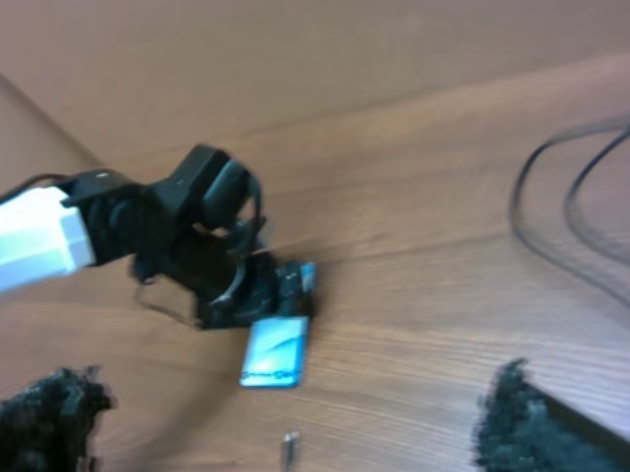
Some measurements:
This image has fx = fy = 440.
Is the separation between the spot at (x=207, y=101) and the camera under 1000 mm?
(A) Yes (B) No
A
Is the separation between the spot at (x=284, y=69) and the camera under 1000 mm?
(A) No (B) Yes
B
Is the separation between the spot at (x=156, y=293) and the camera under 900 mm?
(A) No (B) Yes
B
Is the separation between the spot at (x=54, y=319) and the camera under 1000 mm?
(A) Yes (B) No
A
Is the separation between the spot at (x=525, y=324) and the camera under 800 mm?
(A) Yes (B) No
A
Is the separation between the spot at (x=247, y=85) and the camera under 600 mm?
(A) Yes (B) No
B
